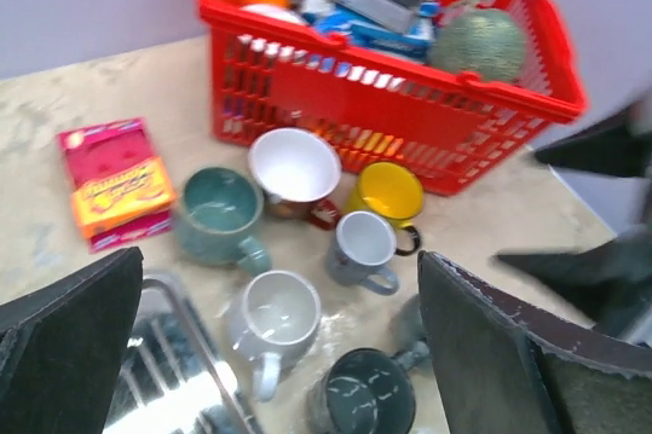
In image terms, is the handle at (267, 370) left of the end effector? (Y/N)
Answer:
Y
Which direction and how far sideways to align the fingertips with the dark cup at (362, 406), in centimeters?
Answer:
About 7.1 cm to the right.
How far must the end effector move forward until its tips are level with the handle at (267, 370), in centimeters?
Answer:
8.0 cm in the pointing direction.
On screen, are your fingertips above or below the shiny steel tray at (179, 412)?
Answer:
In the picture, the fingertips are above the shiny steel tray at (179, 412).
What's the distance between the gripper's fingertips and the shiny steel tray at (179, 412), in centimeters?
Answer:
roughly 39.8 cm
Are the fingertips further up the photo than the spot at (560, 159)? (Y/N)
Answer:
N.
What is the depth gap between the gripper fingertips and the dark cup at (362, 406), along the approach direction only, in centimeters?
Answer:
Roughly 7.4 cm ahead of the tips.
